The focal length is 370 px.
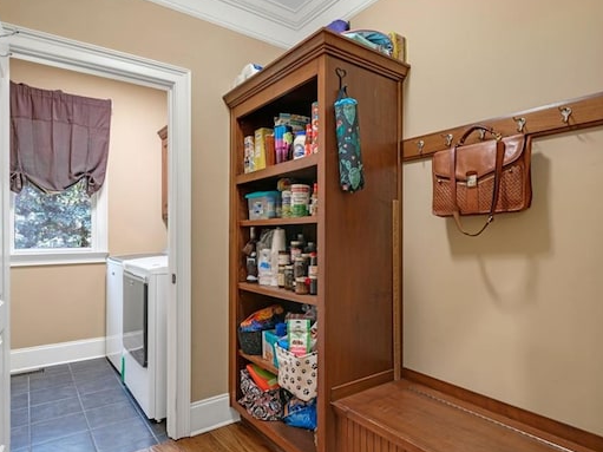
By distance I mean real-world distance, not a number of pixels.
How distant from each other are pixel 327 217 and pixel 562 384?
1048mm

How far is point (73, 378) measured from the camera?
10.1 ft

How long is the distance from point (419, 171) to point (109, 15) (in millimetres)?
1799

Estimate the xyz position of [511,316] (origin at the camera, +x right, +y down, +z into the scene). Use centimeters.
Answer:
(83, 36, 146)

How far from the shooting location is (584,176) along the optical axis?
1282 mm

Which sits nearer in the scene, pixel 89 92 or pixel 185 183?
pixel 185 183

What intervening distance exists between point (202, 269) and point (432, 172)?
4.63 ft

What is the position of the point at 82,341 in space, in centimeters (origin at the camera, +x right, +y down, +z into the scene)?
(-206, 109, 349)

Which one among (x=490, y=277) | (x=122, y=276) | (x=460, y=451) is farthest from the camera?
(x=122, y=276)

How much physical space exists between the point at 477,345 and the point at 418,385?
0.37 metres

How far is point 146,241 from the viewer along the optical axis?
392cm

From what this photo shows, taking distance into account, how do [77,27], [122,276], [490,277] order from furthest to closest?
[122,276] > [77,27] > [490,277]

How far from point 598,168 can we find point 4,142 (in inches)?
92.0

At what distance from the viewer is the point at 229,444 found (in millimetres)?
2084

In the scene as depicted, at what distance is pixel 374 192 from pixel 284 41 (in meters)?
1.49

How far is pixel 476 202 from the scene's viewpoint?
145cm

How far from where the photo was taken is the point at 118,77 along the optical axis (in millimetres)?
2068

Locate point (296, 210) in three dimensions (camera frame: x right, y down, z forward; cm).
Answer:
(-2, -8, 192)

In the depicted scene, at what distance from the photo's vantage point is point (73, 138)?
136 inches

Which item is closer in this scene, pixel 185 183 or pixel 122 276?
pixel 185 183

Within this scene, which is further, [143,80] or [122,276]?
[122,276]

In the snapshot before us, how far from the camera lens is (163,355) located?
2.32 m

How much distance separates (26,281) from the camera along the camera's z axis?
3.27 meters
